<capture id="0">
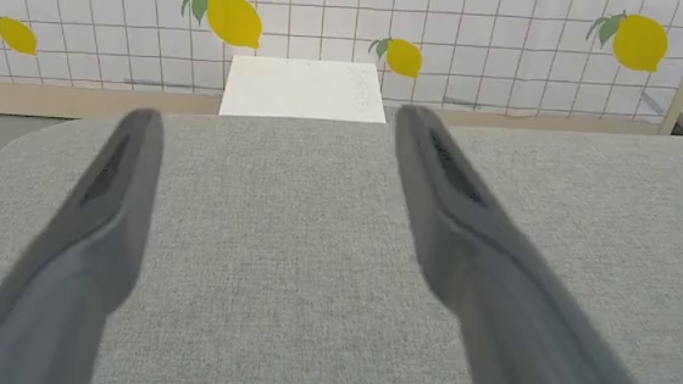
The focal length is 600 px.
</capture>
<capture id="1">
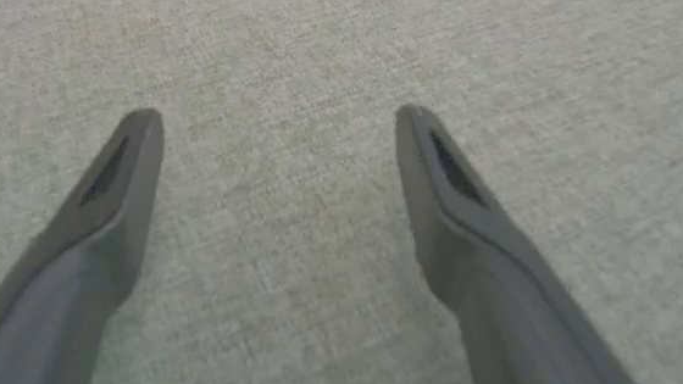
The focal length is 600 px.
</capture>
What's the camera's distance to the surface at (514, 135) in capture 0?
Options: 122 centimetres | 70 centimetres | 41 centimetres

41 centimetres

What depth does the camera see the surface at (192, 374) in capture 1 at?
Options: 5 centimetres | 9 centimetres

9 centimetres

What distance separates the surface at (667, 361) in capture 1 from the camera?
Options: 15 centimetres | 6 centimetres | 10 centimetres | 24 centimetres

10 centimetres

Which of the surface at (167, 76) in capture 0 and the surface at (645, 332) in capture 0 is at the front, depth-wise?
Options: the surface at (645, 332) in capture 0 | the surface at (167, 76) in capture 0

the surface at (645, 332) in capture 0

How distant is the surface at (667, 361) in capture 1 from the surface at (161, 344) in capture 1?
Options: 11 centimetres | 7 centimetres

7 centimetres

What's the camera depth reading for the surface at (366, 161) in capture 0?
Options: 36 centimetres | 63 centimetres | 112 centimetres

36 centimetres

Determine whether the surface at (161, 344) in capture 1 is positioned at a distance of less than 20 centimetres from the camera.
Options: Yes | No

Yes

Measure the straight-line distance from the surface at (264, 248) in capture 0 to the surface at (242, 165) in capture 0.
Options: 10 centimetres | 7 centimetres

7 centimetres

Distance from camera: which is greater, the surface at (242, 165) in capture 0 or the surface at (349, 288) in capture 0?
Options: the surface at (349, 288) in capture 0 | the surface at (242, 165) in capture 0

the surface at (242, 165) in capture 0

